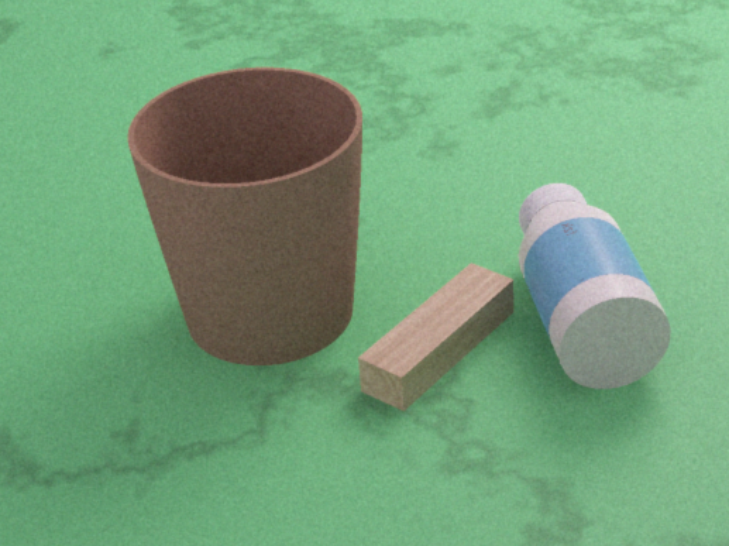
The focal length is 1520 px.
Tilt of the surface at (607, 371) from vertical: 0 degrees
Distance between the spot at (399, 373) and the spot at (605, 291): 84 mm
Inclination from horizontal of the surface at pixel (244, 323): 83 degrees
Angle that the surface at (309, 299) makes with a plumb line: 7 degrees
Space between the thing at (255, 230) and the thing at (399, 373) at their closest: 27 mm
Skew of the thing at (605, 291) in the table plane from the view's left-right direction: 81 degrees
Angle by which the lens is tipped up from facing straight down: 54 degrees
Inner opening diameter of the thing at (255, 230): 87 mm
